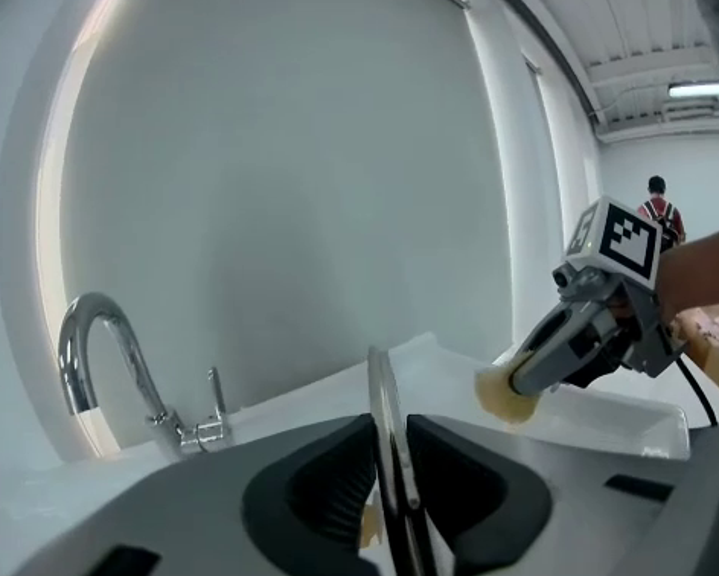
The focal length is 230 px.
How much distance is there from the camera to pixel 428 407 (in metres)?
0.332

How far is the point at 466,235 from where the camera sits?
0.787 meters

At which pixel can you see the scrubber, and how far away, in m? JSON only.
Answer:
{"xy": [504, 390], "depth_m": 0.174}

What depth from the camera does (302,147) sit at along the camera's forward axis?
0.496 metres

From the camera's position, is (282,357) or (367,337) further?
(367,337)

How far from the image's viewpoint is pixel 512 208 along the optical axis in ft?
3.188

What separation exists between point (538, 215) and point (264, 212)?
1167 millimetres

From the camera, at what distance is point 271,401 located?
34.0cm

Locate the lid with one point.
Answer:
(384, 421)

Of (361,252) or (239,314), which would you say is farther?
(361,252)

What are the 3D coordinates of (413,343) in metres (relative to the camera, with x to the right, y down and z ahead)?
(0.118, 0.123, 0.484)

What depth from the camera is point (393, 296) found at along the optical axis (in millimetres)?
630

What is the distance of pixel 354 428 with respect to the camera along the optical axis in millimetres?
87

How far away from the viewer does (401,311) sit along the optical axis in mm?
646

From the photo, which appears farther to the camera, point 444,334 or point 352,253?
point 444,334

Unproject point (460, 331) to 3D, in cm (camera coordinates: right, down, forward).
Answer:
(37.5, 16.0, 78.8)

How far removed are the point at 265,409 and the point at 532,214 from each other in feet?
4.205

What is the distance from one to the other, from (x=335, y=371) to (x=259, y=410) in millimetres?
244

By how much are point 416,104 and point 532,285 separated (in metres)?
0.975
